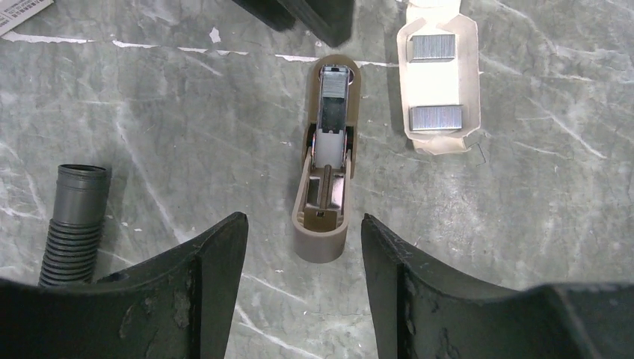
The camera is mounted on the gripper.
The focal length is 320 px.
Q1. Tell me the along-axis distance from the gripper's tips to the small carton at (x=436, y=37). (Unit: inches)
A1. 3.4

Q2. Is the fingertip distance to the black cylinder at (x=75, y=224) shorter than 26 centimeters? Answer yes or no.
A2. Yes.

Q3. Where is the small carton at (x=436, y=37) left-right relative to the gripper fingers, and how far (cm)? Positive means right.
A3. 6.9

